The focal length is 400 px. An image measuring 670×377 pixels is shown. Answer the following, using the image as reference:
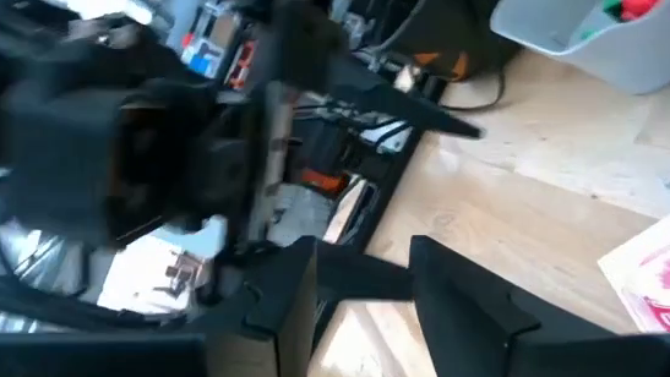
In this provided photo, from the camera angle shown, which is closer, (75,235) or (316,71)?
(75,235)

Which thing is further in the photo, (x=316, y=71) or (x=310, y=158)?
(x=310, y=158)

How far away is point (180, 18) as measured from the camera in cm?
333.2

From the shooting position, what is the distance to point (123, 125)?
115 millimetres

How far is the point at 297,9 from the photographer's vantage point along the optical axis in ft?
0.46

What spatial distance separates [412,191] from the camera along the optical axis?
55.4cm

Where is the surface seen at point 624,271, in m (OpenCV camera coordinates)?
(0.188, 0.054, 0.262)

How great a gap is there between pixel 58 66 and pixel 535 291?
33.5 centimetres

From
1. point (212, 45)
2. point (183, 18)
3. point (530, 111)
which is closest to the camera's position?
point (530, 111)

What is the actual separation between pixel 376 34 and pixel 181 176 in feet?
1.42

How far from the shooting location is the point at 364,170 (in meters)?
0.59

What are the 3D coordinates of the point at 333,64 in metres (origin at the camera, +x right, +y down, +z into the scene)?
(-0.001, -0.047, 0.149)

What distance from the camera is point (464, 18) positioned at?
1.325ft

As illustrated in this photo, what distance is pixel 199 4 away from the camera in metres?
3.34

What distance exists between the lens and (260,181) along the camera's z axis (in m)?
0.17

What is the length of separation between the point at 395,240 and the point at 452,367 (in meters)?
0.47

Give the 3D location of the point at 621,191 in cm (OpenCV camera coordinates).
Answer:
(20.2, 0.2, 28.4)

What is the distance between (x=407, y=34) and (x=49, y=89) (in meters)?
0.37

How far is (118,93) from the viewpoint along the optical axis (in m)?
0.12

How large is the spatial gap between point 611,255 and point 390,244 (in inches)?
11.84

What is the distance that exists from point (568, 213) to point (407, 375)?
0.23 m

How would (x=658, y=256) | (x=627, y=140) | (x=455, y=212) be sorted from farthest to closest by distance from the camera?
(x=455, y=212)
(x=627, y=140)
(x=658, y=256)
